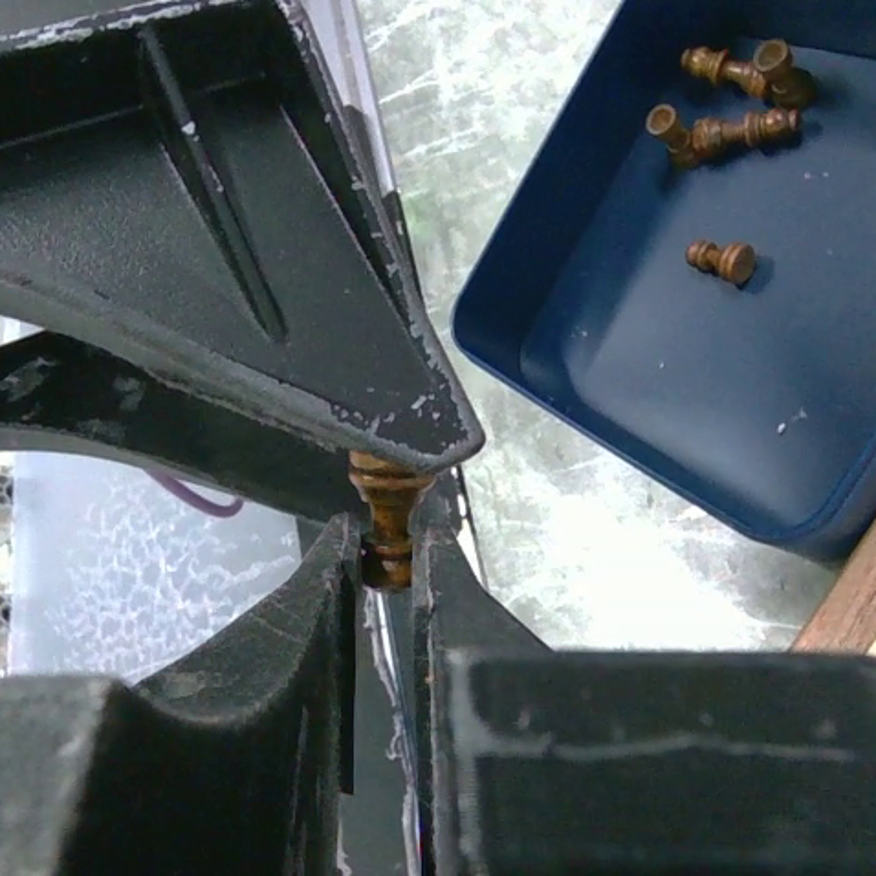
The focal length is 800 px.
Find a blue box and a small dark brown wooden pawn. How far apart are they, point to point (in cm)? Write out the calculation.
Blue box: pixel (768, 389), depth ≈ 31.5 cm
Small dark brown wooden pawn: pixel (715, 261), depth ≈ 33.0 cm
Offset in the image plane ≈ 5.6 cm
Depth offset = 33.0 - 31.5 = 1.5 cm
Straight-line distance = √(offset in the image plane² + depth offset²) = √(5.6² + 1.5²) = 5.8 cm
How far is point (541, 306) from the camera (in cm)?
39.2
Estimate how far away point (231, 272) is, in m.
0.124
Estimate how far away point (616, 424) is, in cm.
35.5
